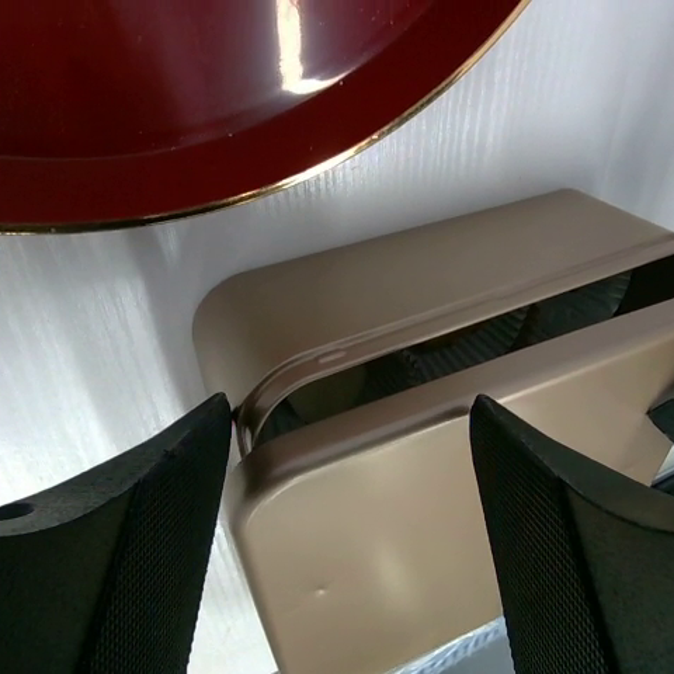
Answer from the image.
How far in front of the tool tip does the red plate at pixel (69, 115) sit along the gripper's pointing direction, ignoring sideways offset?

48 millimetres.

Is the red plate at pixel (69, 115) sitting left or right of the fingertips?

Left.

